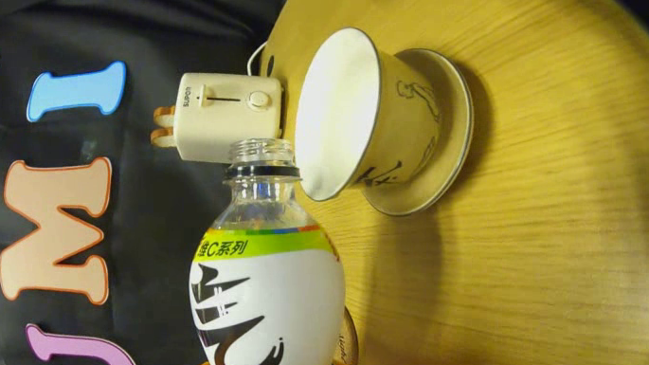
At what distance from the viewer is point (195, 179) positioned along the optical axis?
66.3 cm

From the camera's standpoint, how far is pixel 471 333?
110 mm

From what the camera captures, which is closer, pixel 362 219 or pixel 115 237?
pixel 362 219

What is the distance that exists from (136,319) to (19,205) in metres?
0.450

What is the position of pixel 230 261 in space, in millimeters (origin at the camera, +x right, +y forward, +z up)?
(-27, 83, -26)

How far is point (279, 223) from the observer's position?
0.307 ft

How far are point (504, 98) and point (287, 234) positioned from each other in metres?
0.110

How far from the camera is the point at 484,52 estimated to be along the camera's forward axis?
116 millimetres

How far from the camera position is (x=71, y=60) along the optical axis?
566mm

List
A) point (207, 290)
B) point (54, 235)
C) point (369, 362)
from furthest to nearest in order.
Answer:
point (54, 235) > point (369, 362) > point (207, 290)

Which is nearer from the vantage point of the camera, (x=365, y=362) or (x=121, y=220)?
(x=365, y=362)

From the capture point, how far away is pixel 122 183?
0.591 meters

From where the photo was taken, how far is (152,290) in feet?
1.776

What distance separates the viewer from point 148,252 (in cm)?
56.6

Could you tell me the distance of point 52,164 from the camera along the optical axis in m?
0.525

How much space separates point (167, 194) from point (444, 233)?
0.638 meters

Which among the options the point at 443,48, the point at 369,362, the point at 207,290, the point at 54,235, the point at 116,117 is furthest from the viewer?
the point at 116,117

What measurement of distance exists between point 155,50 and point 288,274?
0.842m

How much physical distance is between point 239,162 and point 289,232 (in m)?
0.034

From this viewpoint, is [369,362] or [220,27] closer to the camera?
[369,362]

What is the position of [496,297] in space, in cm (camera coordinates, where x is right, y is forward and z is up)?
(7.5, 10.4, -4.9)

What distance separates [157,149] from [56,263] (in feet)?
1.299

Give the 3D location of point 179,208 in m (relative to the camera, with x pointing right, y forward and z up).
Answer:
(-0.326, 0.627, -0.057)
